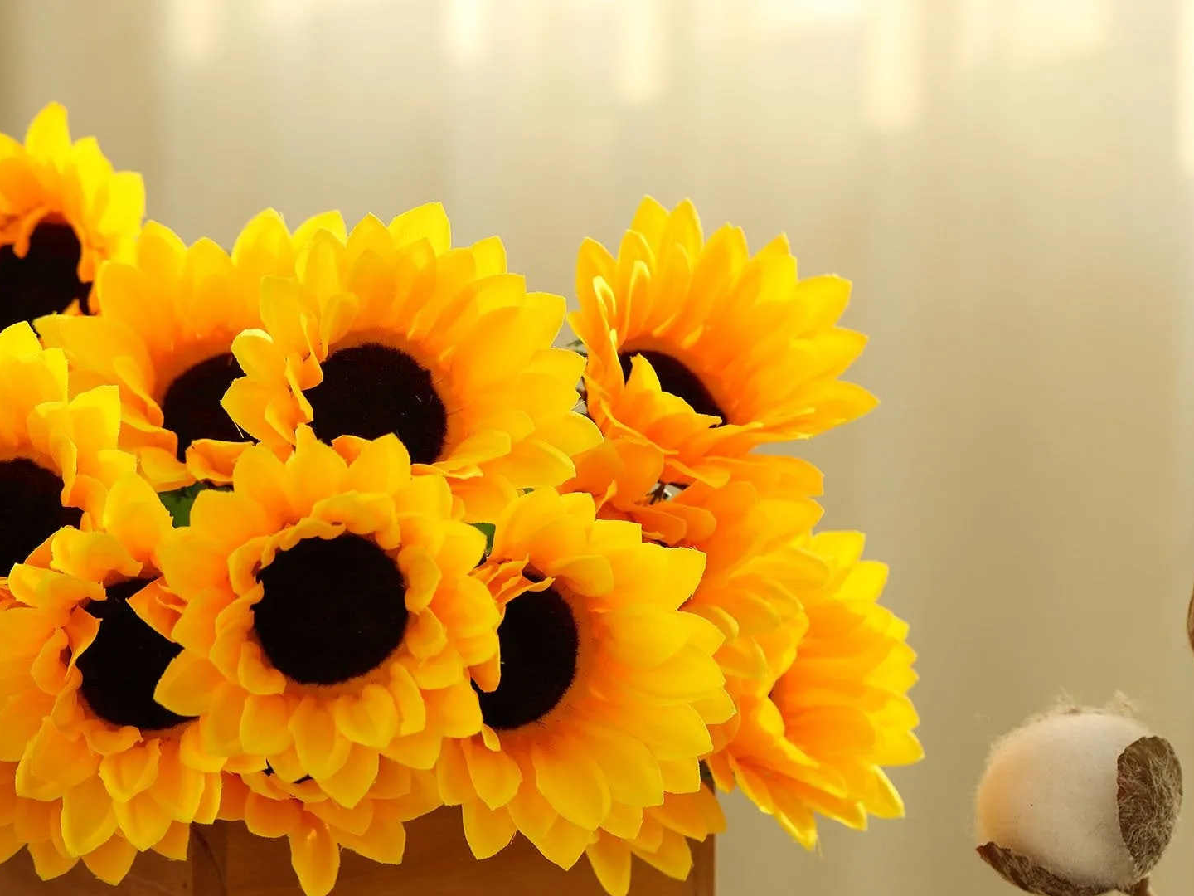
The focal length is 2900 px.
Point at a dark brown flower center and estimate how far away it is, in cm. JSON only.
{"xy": [330, 610], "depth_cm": 75.5}
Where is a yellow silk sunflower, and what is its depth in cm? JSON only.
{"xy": [585, 681], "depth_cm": 79.4}
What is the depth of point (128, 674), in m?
0.777
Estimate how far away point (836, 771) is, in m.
0.868
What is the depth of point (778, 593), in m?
0.830
